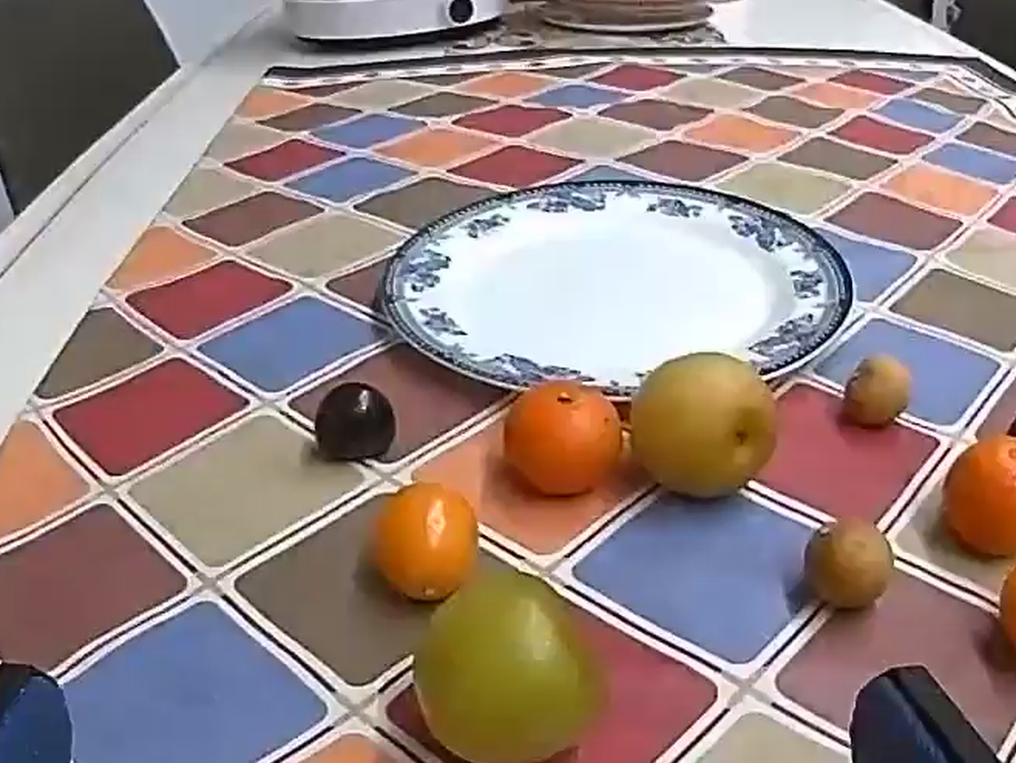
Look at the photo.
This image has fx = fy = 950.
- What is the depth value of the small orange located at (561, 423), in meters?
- Roughly 0.311 meters
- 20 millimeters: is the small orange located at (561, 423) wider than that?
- Yes
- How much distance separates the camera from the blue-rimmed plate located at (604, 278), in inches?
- Roughly 17.7 inches
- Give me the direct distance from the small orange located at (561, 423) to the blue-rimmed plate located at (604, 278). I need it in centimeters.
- Roughly 15.8 centimeters
